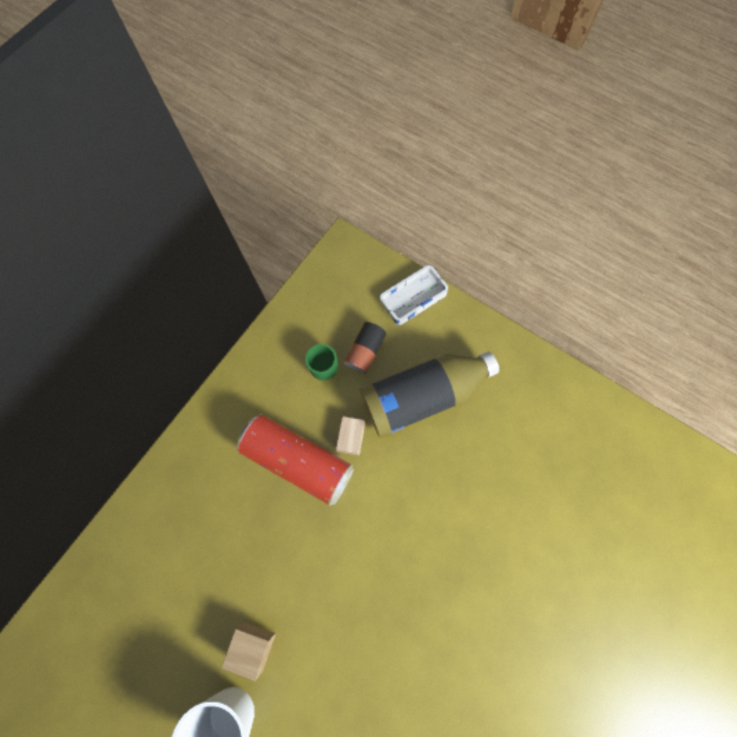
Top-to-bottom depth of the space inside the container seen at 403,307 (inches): 0.5 inches
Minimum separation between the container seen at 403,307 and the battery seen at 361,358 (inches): 0.9 inches
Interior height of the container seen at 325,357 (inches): 1.2 inches
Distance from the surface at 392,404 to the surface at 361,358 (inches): 3.2 inches
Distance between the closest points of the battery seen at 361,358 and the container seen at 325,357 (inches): 0.3 inches
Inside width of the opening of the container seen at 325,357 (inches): 1.3 inches
